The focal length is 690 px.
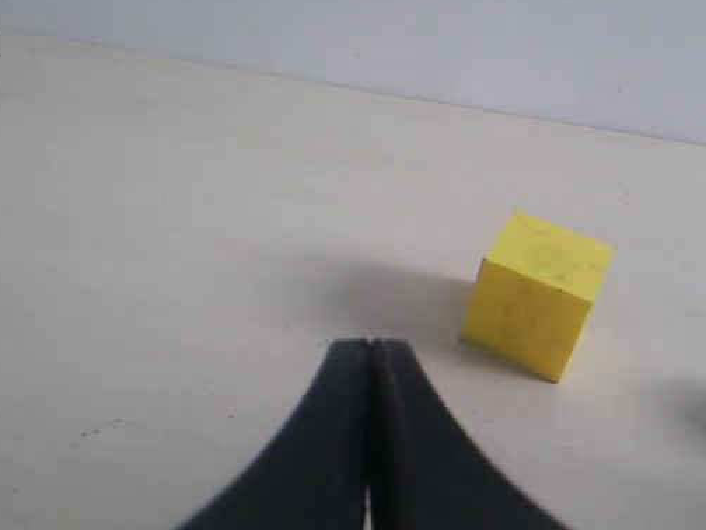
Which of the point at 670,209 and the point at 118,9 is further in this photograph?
the point at 118,9

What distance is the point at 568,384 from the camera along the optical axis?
39.1 cm

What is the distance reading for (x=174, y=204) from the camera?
0.473 m

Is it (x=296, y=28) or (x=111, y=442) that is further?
(x=296, y=28)

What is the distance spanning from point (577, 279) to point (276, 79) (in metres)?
0.399

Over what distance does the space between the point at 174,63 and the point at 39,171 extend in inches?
8.54

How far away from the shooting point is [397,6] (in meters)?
0.612

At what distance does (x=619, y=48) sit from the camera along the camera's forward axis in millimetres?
623

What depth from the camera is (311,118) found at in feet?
1.978

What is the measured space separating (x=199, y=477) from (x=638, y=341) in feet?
0.894

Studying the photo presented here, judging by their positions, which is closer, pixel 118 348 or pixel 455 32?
pixel 118 348

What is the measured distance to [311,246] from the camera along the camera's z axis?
1.501ft

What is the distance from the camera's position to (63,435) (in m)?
0.322

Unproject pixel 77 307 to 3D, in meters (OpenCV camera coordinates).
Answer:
(-0.150, 0.023, 0.384)

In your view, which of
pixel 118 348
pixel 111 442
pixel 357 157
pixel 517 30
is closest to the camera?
pixel 111 442

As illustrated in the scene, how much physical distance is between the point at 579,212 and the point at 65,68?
1.508ft

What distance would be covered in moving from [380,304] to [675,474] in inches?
7.02

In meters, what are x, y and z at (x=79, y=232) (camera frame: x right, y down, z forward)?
(-0.170, -0.021, 0.435)

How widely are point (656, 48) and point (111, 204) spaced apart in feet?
1.620

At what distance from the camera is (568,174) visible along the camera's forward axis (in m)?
0.589

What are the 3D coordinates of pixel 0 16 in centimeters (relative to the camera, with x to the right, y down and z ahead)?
(-33.2, -23.5, 64.7)

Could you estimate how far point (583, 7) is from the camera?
1.975 feet

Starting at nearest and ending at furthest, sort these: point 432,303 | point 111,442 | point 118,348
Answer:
point 111,442, point 118,348, point 432,303
